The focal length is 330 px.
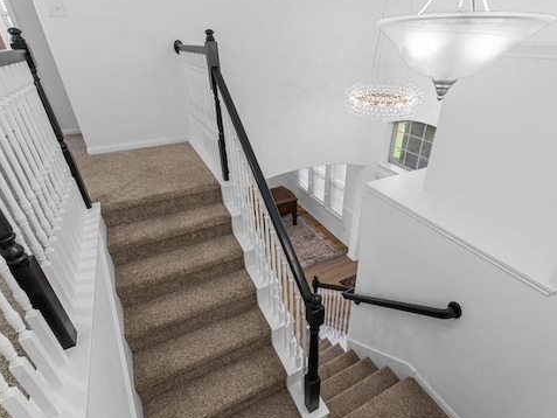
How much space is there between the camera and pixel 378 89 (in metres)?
3.55

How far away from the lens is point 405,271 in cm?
253

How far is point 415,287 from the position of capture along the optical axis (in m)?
2.47

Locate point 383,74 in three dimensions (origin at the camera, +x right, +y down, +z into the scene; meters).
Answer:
(1.44, -1.83, 4.40)

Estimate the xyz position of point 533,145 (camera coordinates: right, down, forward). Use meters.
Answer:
(1.36, -0.34, 1.67)

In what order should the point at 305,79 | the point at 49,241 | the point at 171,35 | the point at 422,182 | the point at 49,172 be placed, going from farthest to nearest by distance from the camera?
the point at 305,79
the point at 171,35
the point at 422,182
the point at 49,172
the point at 49,241

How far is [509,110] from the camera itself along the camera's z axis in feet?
5.75

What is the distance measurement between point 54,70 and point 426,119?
4.41 meters

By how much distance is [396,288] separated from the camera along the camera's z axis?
267 centimetres

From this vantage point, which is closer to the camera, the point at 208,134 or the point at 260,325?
the point at 260,325

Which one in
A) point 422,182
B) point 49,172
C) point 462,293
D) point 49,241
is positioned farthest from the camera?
point 422,182

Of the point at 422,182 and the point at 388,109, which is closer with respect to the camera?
the point at 422,182

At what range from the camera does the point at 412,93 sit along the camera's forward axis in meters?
3.53

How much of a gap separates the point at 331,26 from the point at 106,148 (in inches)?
112

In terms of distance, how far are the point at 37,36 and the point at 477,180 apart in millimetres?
4319

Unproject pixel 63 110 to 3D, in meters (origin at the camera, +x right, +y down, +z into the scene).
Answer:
(-2.42, -1.12, 3.88)

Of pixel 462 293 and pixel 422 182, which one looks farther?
pixel 422 182

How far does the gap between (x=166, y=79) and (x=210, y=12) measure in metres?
0.79

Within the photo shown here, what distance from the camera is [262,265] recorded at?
2.23 metres

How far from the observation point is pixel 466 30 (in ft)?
2.69

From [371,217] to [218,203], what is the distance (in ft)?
4.23

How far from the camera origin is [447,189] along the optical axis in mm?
2266

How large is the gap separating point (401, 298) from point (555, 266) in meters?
1.18
